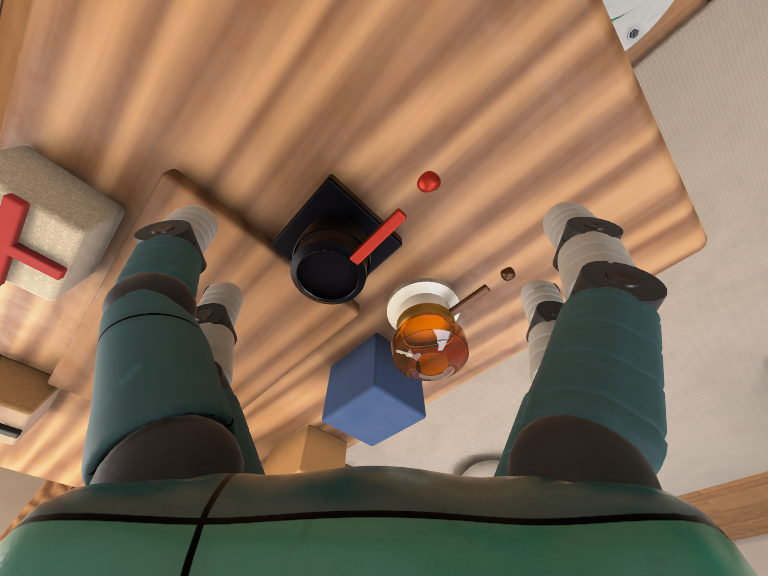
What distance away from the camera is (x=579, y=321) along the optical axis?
63 millimetres

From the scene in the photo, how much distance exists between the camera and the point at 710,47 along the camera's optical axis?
80.6cm

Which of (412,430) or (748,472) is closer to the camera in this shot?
(412,430)

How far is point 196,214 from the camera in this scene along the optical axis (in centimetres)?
11.5

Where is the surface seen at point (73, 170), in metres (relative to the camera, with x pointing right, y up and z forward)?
(-0.298, 0.113, 0.295)

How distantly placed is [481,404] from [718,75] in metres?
1.556

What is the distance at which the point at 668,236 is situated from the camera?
336 mm

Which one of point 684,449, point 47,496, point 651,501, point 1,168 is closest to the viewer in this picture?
point 651,501

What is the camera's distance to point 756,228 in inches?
43.41

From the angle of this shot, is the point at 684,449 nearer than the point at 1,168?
No

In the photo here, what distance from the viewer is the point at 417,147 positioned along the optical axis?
0.930 feet

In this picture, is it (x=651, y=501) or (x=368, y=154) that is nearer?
(x=651, y=501)

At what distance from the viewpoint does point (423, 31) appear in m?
0.236

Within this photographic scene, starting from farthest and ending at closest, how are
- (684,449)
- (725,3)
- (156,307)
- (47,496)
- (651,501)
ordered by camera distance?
(684,449), (47,496), (725,3), (156,307), (651,501)

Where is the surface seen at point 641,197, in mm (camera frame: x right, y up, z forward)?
(261, 92, 311)

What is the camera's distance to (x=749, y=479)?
2310 mm

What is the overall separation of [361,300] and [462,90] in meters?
0.242

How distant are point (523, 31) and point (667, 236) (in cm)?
26.7

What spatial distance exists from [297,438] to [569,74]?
0.612 meters

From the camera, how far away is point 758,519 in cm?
277.2

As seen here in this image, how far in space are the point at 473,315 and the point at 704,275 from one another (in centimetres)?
141.8

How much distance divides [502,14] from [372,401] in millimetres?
376

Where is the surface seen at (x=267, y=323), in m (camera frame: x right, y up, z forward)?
(-0.144, -0.044, 0.379)
